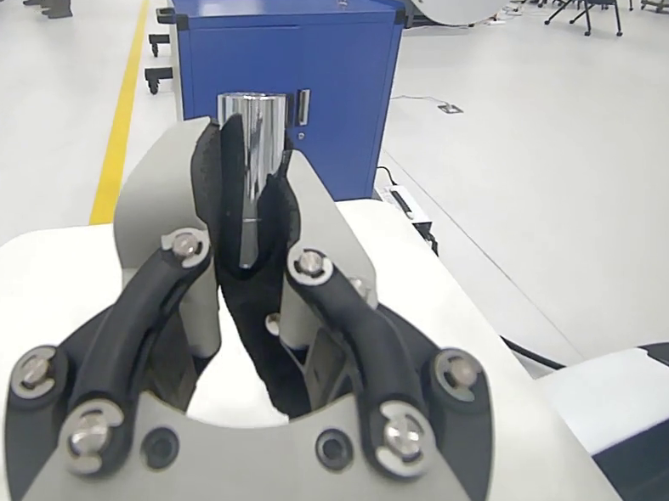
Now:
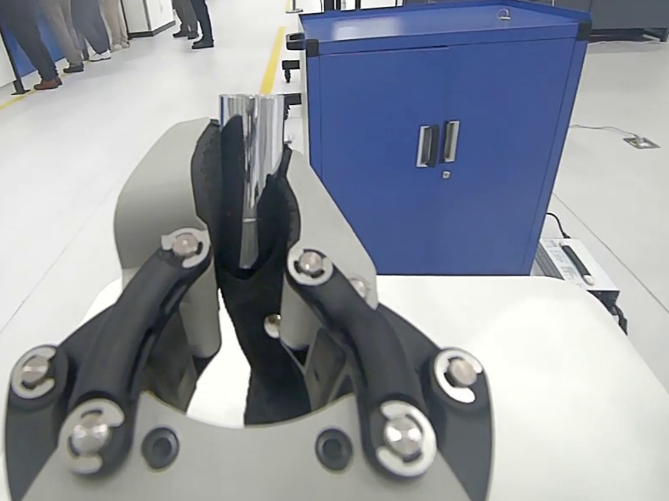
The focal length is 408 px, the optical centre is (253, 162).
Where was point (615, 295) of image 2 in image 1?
[428, 225]
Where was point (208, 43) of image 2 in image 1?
[66, 13]
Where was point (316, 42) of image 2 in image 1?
[186, 18]
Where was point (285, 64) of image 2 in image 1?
[151, 37]
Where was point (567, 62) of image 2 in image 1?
[388, 42]
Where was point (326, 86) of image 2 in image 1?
[197, 59]
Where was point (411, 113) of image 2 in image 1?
[270, 83]
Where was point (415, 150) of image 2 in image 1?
hidden
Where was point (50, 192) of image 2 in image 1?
out of view
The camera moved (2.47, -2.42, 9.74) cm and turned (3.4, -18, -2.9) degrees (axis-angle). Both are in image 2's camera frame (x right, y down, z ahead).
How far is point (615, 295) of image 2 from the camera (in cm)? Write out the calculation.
Match in image 1: (428, 225)
Lens distortion: too large to triangulate
Depth by eye ≈ 105.5 cm
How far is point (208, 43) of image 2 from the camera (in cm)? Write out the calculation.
Match in image 1: (66, 13)
Lens distortion: small
Without the rotation = (66, 13) rotated by (-3.4, 18, 2.9) degrees = (214, 46)
Parallax in x = 214 - 208 = 6 px, too small to triangulate
Depth by eye ≈ 501.6 cm
